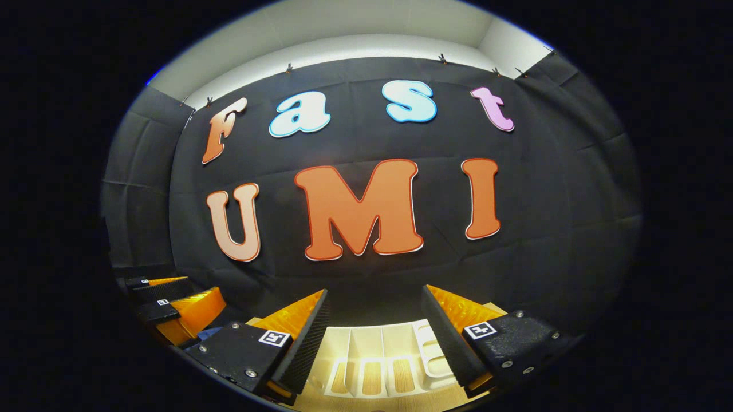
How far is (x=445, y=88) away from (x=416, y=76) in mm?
122

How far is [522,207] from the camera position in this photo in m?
0.466

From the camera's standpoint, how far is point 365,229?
49.0 cm

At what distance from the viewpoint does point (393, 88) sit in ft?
1.622

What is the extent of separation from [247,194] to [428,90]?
0.748m

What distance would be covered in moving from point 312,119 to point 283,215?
364 mm

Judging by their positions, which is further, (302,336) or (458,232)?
(458,232)

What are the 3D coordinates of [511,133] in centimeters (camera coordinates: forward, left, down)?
(46.4, -54.2, -32.9)

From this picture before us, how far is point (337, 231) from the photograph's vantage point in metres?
0.498

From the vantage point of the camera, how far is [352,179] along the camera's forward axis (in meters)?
0.488

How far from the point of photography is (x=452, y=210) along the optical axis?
478mm

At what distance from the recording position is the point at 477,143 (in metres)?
0.471

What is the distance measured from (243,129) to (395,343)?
978 millimetres

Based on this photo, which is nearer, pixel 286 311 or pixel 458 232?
pixel 286 311

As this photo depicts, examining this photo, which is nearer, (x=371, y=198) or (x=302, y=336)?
(x=302, y=336)

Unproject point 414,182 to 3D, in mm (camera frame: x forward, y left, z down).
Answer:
(479, -129, -88)

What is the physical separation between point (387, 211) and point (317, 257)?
25.5 centimetres

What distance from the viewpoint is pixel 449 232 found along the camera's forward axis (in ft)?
1.584

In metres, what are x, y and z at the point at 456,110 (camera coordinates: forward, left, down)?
(0.477, -0.302, -0.384)

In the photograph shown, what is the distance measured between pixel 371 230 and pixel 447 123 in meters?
0.445

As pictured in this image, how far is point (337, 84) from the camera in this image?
20.22 inches

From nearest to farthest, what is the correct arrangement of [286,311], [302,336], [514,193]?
1. [302,336]
2. [286,311]
3. [514,193]

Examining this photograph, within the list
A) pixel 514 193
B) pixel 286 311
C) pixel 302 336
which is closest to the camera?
pixel 302 336
